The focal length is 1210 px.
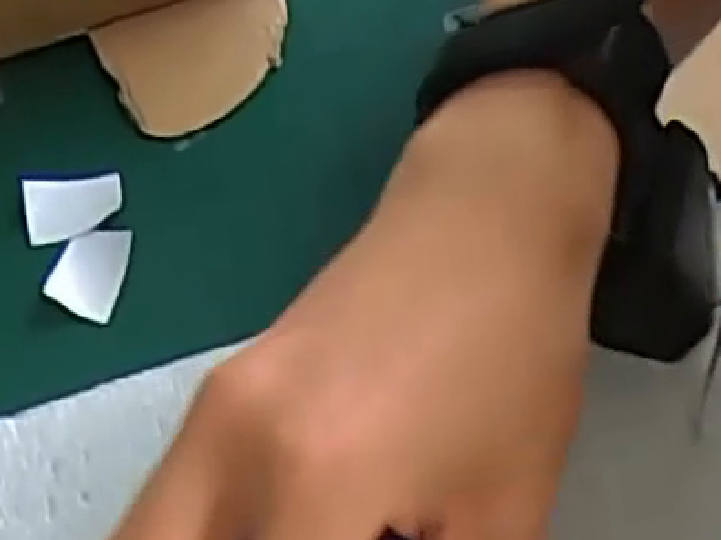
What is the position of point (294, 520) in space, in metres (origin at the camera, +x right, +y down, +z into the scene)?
(-0.012, 0.046, 0.215)

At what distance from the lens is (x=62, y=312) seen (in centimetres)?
35.1

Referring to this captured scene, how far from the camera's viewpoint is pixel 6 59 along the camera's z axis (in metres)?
0.403

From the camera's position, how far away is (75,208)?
14.59 inches

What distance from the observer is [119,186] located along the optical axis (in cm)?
37.5

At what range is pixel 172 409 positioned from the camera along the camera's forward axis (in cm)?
32.3

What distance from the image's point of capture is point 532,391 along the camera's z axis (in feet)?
0.790

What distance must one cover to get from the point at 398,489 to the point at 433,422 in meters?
0.014

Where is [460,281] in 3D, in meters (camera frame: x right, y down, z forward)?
(0.020, 0.003, 0.244)

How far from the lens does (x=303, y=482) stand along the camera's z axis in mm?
215

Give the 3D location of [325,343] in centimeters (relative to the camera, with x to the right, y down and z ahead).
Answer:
(-0.7, 1.5, 23.5)

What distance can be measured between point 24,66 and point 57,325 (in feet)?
0.331

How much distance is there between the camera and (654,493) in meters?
0.317

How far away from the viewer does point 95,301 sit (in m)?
0.354
